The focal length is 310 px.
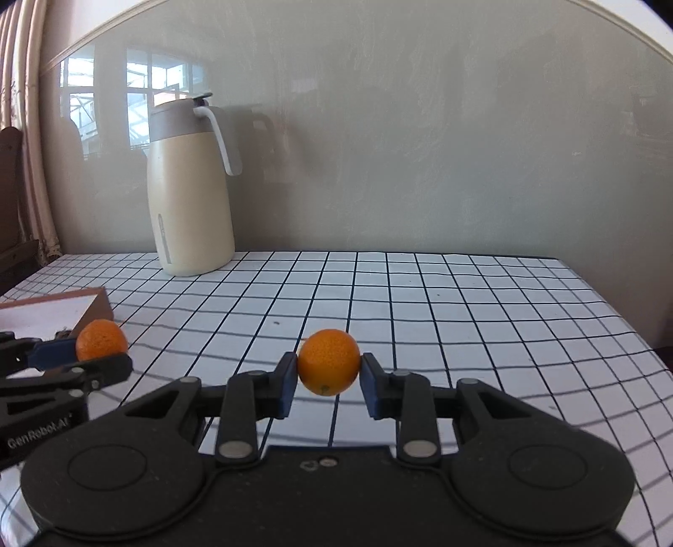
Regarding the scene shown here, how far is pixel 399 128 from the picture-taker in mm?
455

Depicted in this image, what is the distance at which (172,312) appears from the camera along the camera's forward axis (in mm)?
368

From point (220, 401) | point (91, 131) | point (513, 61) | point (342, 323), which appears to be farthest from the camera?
point (91, 131)

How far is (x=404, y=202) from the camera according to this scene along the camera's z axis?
20.03 inches

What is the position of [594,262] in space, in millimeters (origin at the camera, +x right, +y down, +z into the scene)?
(559, -51, 489)

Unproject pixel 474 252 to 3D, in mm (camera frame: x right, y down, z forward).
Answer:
(261, -63, 527)

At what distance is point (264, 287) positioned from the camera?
1.377 ft

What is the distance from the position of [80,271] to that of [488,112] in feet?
2.744

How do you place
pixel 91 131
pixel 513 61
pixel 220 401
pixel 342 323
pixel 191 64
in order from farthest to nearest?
pixel 91 131 → pixel 191 64 → pixel 513 61 → pixel 342 323 → pixel 220 401

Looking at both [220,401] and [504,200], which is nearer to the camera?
[220,401]

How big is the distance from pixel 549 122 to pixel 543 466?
59.5cm

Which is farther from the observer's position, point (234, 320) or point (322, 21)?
point (322, 21)

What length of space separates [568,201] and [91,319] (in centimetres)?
77.7

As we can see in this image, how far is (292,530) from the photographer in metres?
0.037

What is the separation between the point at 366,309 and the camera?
0.363m

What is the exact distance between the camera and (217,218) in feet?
1.481

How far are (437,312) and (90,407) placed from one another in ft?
1.257

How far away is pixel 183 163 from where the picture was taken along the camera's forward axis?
39.2cm

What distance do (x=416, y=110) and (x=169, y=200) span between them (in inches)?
16.05

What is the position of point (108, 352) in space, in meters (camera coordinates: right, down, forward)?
(-0.139, 0.041, 0.158)

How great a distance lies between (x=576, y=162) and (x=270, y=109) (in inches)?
22.26

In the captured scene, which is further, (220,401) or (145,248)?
(145,248)

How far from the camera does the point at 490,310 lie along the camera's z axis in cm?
34.4
